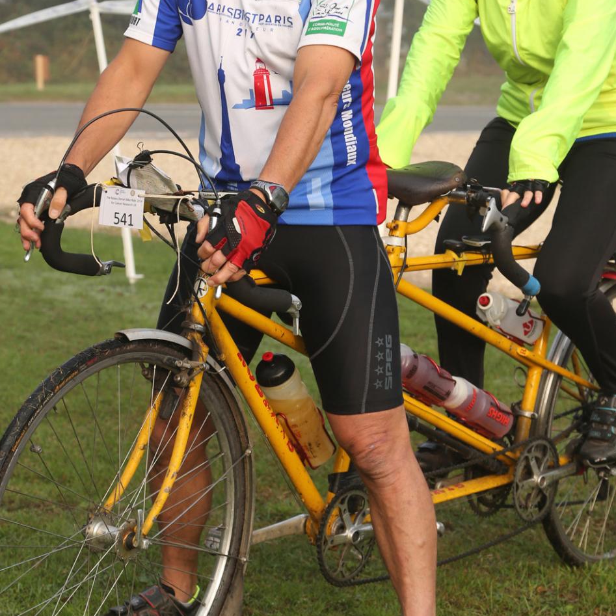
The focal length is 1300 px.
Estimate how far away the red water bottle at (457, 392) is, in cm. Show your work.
Edges: (401, 364), (511, 429)
True span ≈ 39.5 cm
Span in pixels = √((511 - 401)² + (429 - 364)²) = 128 px
Distance = focal length × true span / span in pixels = 1300 × 39.5 / 128 = 401.2 cm
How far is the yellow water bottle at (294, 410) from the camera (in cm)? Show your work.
Edges: (265, 352), (326, 462)
True span ≈ 34.9 cm
Span in pixels = √((326 - 265)² + (462 - 352)²) = 126 px
Distance = focal length × true span / span in pixels = 1300 × 34.9 / 126 = 360.1 cm
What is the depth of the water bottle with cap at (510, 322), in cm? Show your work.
Edges: (477, 299), (540, 336)
True span ≈ 23.7 cm
Span in pixels = √((540 - 477)² + (336 - 299)²) = 73 px
Distance = focal length × true span / span in pixels = 1300 × 23.7 / 73 = 422.1 cm
